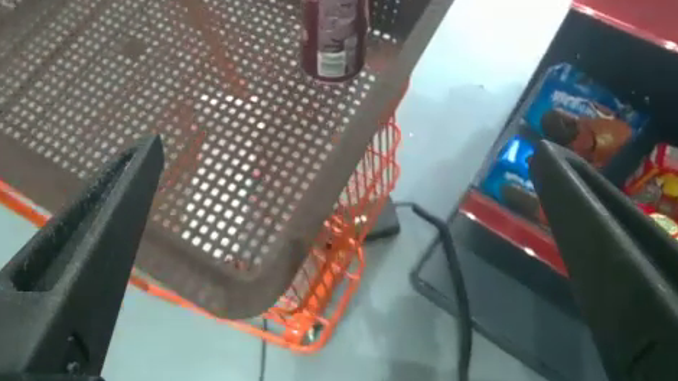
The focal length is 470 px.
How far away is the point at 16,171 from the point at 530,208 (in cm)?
60.6

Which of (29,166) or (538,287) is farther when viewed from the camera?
(538,287)

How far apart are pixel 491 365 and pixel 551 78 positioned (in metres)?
0.65

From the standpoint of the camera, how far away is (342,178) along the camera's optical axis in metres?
0.33

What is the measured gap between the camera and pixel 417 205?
1.18 metres

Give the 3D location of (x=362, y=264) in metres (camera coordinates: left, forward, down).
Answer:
(-0.055, 1.111, 0.172)

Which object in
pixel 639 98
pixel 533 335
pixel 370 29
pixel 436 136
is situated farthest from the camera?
pixel 436 136

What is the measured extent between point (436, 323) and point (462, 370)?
4.29 inches

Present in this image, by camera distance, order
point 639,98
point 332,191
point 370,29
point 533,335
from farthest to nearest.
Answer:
point 533,335
point 639,98
point 370,29
point 332,191

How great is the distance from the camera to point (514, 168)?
63.1 cm

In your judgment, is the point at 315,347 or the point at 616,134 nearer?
the point at 616,134

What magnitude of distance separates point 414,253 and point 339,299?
0.701ft

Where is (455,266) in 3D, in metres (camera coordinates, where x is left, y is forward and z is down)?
(-0.249, 1.041, 0.163)

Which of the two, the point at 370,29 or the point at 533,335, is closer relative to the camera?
the point at 370,29

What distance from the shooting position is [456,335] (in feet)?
3.52

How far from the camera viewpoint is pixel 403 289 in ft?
3.68

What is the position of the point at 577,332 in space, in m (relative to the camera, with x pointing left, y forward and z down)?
(-0.484, 0.994, 0.288)

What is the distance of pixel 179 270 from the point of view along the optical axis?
306mm

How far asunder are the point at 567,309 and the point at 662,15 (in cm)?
79.4

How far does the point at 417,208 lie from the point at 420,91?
394 mm

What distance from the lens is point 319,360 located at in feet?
3.44

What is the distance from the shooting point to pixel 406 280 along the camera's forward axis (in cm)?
112.6

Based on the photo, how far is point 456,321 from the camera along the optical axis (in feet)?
3.56
